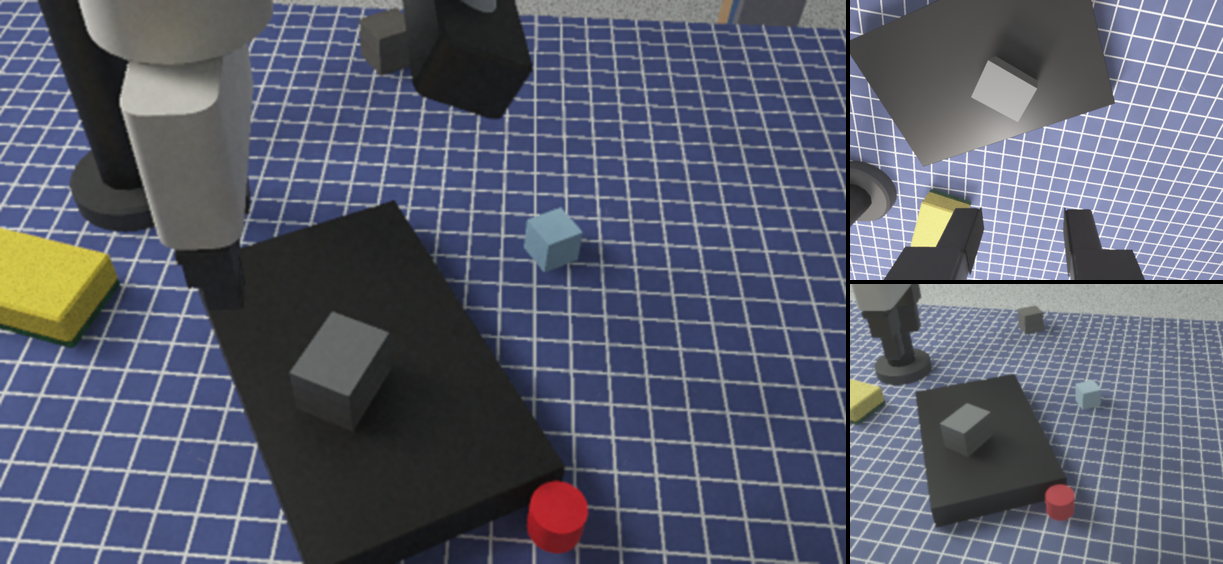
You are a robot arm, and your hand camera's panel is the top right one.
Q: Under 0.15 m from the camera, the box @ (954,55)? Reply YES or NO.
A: NO
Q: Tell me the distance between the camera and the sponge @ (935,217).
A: 0.315 m
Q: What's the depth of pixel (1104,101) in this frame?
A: 0.245 m
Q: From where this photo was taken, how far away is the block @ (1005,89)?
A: 0.207 m
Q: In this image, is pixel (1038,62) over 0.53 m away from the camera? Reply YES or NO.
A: NO
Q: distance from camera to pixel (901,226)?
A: 0.364 m
